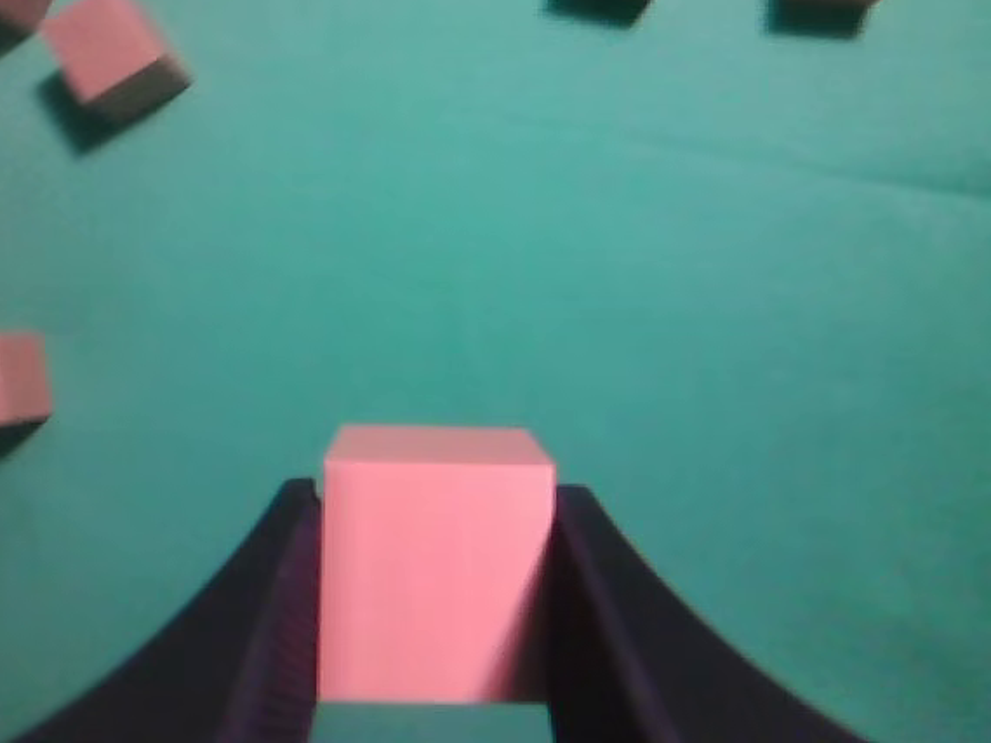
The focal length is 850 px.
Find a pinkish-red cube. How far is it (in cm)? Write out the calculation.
Location: (124, 72)
Edge pixels: (69, 85), (155, 28)
Size in pixels = √((155 - 69)² + (85 - 28)²) = 103 px
Actual size ≈ 3.3 cm
Distance from the camera = focal length × actual size / size in pixels = 850 × 3.3 / 103 = 27.2 cm
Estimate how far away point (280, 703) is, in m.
0.090
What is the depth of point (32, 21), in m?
0.298
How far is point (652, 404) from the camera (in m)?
0.288
